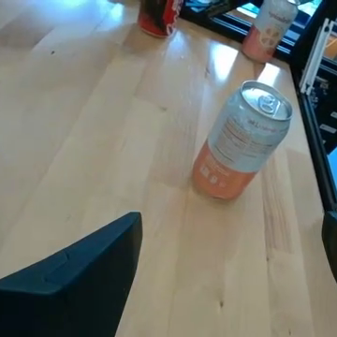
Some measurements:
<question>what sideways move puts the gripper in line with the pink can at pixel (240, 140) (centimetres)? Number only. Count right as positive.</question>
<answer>+2.5</answer>
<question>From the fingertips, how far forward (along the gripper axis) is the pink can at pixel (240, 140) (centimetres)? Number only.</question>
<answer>17.0</answer>
